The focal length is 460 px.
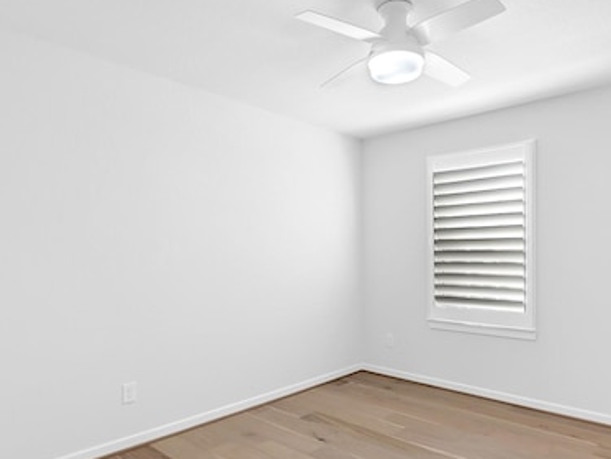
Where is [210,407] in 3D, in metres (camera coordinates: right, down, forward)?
(-0.68, 1.30, 3.36)

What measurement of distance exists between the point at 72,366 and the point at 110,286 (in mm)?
502

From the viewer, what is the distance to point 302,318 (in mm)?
4056

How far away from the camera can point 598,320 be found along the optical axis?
3087 millimetres

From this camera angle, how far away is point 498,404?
3503 mm

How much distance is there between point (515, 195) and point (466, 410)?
1709 mm

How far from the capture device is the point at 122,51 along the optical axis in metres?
2.85

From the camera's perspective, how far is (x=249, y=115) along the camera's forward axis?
372 centimetres

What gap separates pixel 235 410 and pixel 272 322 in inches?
29.2

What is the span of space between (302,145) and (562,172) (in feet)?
6.89

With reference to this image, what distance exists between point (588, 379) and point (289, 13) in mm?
3074

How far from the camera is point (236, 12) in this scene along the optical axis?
2.37 meters

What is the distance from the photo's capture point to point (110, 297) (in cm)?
292

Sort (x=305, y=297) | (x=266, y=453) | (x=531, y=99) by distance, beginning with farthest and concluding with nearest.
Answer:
1. (x=305, y=297)
2. (x=531, y=99)
3. (x=266, y=453)

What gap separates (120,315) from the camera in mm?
2954

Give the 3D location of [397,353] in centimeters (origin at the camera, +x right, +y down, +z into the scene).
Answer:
(89, 120, 433)

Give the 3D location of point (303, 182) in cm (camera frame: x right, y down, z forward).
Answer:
(0, -40, 413)

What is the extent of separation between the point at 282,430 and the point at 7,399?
161 centimetres

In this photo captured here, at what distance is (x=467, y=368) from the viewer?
3.79 m

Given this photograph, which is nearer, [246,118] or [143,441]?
[143,441]

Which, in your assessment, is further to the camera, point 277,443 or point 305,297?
point 305,297

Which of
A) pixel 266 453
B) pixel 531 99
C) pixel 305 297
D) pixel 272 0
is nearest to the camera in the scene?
pixel 272 0

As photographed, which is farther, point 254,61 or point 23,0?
point 254,61
